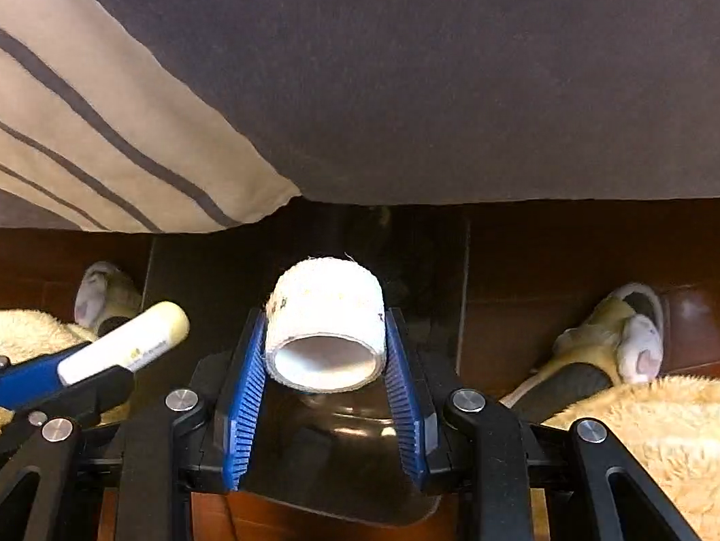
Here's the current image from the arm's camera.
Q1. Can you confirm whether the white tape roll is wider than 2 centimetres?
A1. yes

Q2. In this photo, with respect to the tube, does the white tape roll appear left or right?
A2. right

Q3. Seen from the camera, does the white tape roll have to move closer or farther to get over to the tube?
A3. farther

